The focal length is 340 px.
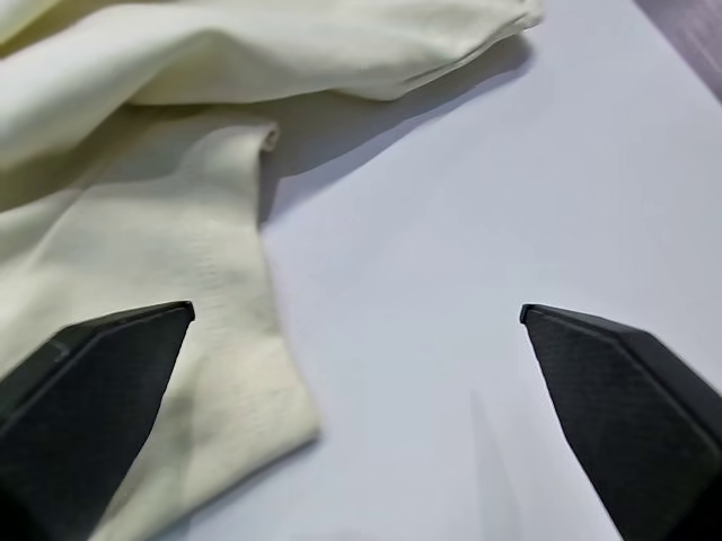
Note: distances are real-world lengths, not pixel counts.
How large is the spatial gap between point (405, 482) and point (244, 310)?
3.18 inches

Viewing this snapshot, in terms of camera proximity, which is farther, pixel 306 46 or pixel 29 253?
pixel 306 46

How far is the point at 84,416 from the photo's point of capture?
0.063m

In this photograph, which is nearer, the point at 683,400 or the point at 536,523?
the point at 683,400

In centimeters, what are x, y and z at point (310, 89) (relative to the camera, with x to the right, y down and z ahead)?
(-2.1, -8.4, 14.5)

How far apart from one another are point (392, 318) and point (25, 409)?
10.4cm

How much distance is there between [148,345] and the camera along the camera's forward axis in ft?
0.266

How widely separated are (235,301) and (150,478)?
0.055 m

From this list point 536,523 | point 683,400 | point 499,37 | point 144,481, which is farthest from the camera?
point 499,37

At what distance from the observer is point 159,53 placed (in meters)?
0.117

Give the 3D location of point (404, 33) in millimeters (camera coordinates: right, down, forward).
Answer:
(22, -127, 170)

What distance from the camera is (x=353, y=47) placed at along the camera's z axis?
15.3 cm

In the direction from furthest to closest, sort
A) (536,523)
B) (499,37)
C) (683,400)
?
(499,37), (536,523), (683,400)

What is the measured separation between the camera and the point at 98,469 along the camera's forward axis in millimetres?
67

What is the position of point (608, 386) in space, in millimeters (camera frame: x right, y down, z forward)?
(48, 19, 66)

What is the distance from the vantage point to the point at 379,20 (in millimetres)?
166

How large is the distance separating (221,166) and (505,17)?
19.6 cm

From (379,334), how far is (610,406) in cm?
7.6

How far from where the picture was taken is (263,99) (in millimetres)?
139

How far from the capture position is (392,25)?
0.169 metres

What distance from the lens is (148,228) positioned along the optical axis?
0.111m

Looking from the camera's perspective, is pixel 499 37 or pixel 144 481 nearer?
pixel 144 481

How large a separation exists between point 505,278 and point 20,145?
182mm
